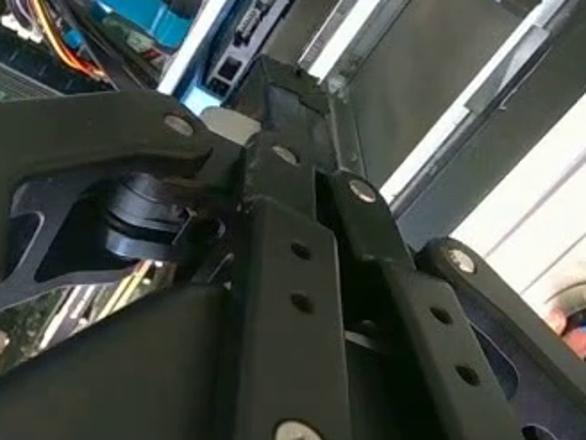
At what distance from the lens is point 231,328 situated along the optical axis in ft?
0.277

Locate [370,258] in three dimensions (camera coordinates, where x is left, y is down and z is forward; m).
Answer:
(-0.012, 0.006, 0.115)

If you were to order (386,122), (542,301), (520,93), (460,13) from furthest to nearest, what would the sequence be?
(542,301)
(386,122)
(460,13)
(520,93)

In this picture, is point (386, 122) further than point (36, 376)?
Yes

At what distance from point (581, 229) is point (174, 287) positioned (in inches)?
16.59

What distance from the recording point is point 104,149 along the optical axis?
10.0cm

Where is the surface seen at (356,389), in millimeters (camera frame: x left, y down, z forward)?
(-8, 21, 92)

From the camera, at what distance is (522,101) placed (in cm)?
21.1

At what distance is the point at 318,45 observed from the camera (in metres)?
0.221

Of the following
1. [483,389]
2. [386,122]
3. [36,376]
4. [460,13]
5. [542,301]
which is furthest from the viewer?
[542,301]

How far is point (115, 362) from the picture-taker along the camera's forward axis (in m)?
0.076

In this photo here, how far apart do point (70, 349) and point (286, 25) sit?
0.163 metres

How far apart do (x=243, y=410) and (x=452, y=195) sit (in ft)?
0.569

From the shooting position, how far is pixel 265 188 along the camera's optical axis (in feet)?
0.372

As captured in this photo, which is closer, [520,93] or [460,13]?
[520,93]

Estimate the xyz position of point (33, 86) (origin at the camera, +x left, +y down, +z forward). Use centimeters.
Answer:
(14.0, -7.1, 36.6)

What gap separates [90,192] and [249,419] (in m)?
0.055

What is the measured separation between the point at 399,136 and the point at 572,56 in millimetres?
107

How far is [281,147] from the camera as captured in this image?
0.130m

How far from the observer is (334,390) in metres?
0.078

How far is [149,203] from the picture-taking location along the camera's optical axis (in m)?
0.111

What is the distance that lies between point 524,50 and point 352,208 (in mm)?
107

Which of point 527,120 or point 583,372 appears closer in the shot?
point 583,372
